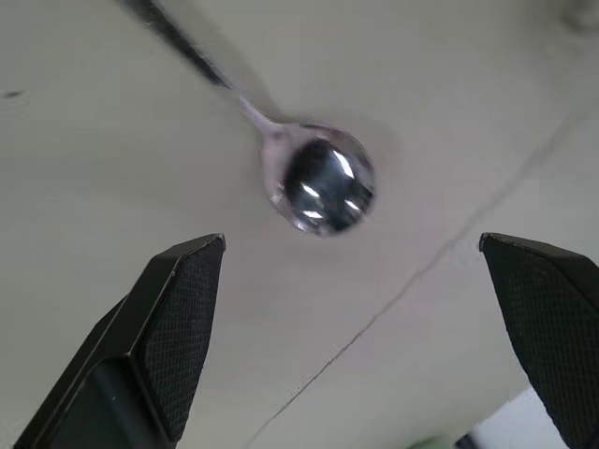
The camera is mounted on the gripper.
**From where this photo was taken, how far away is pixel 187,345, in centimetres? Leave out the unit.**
7.4

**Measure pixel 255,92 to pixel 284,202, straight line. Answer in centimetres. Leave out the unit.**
4.5

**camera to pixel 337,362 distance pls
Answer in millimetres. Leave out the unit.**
293

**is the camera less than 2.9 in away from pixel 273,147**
no

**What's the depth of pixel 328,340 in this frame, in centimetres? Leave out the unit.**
26.6

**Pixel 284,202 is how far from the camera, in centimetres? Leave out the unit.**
15.3

